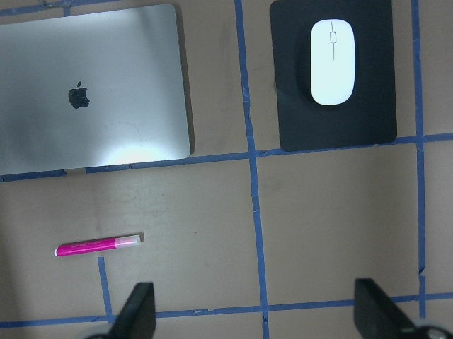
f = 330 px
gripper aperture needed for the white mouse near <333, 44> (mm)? 58 millimeters
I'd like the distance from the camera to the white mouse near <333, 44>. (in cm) 43.5 centimeters
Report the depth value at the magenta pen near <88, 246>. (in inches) 19.8 inches
